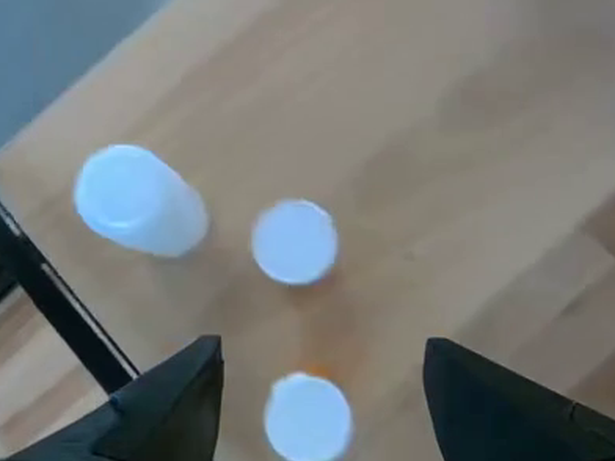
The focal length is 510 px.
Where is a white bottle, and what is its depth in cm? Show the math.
Position in the image: (138, 206)
Opposite edges: (121, 245), (163, 162)
Size in pixels = √((163 − 121)² + (245 − 162)²) = 93 px
Physical size ≈ 3.1 cm
Depth = focal length × physical size ÷ size in pixels = 510 × 3.1 ÷ 93 = 17.0 cm
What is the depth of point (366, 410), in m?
0.21
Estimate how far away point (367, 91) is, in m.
0.22
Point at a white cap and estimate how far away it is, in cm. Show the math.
Position in the image: (306, 417)
Opposite edges: (265, 420), (352, 420)
Size in pixels = 352 − 265 = 87 px
Physical size ≈ 2.6 cm
Depth = focal length × physical size ÷ size in pixels = 510 × 2.6 ÷ 87 = 15.2 cm
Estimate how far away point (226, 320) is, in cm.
21.8
